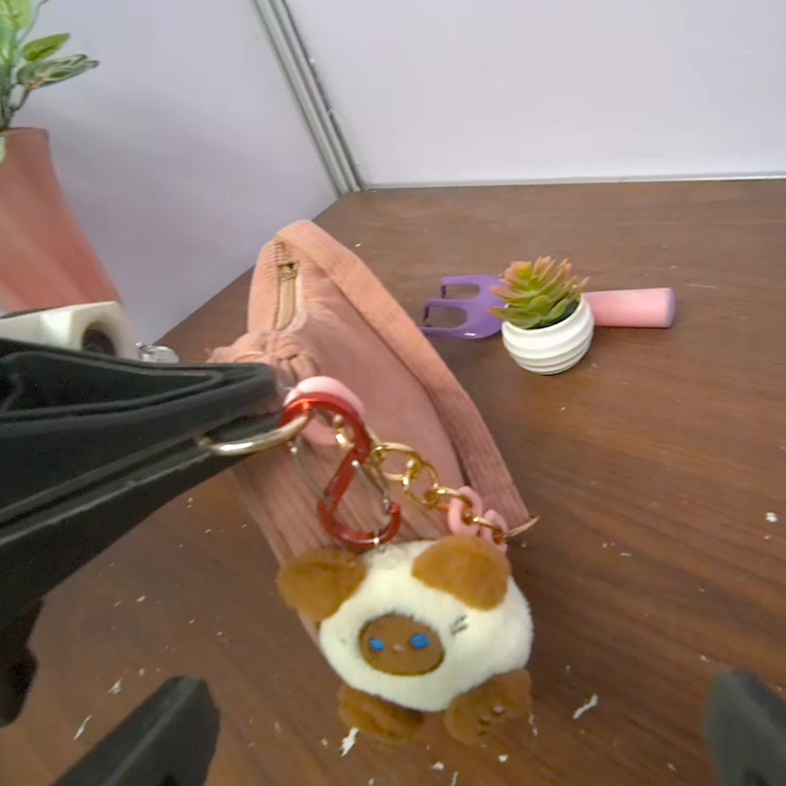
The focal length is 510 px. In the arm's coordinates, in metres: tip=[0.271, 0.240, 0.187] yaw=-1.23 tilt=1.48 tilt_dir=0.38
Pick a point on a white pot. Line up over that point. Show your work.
White pot: at (545, 349)
Where the gripper would land: below the picture
Offset right in the picture ≈ 0.040 m
Offset up in the picture ≈ 0.263 m
Picture right, in the arm's axes = (cos(yaw), sin(yaw)) = (cos(-1.23), sin(-1.23)) = (0.334, -0.942)
Picture up, in the arm's axes = (-sin(yaw), cos(yaw)) = (0.942, 0.334)
Move = offset right · picture right + offset up · picture up = 0.040 · (0.334, -0.942) + 0.263 · (0.942, 0.334) = (0.261, 0.050) m
Goal = tip + move = (0.271, 0.240) + (0.261, 0.050) = (0.532, 0.290) m
Distance to move = √(0.261² + 0.050²) = 0.266 m
Lined up already (within 0.02 m)? 0.266 ≥ 0.02, so no
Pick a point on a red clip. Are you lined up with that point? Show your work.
Red clip: at (358, 539)
Where the gripper would land: below the picture
Offset right in the picture ≈ -0.034 m
Offset up in the picture ≈ 0.057 m
Picture right, in the arm's axes = (cos(yaw), sin(yaw)) = (cos(-1.23), sin(-1.23)) = (0.334, -0.942)
Picture up, in the arm's axes = (-sin(yaw), cos(yaw)) = (0.942, 0.334)
Move = offset right · picture right + offset up · picture up = -0.034 · (0.334, -0.942) + 0.057 · (0.942, 0.334) = (0.042, 0.051) m
Goal = tip + move = (0.271, 0.240) + (0.042, 0.051) = (0.313, 0.291) m
Distance to move = √(0.042² + 0.051²) = 0.066 m
Lined up (within 0.02 m)? 0.066 ≥ 0.02, so no
